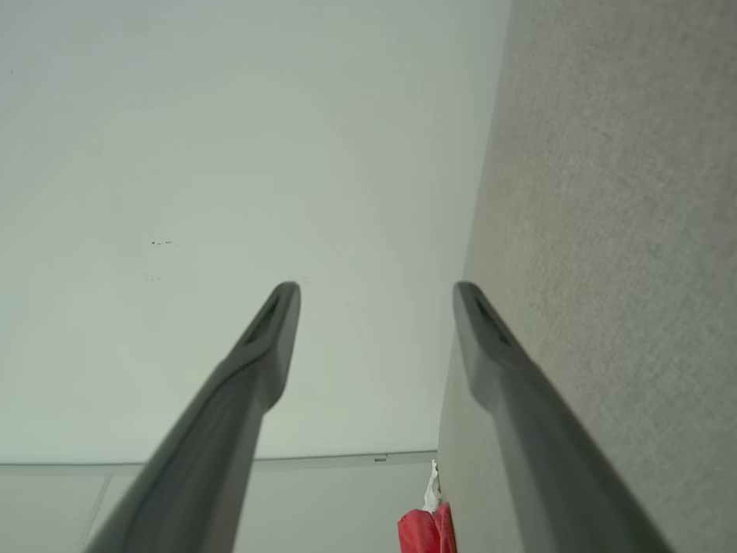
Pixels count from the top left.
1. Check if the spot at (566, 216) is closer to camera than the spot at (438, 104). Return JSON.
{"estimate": true}
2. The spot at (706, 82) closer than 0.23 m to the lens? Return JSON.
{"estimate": true}
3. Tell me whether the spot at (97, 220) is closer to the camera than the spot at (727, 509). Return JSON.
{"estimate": false}
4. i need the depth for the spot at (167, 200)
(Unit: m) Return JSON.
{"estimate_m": 0.638}
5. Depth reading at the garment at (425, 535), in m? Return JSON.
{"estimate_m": 0.578}
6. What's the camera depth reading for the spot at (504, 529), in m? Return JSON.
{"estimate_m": 0.341}
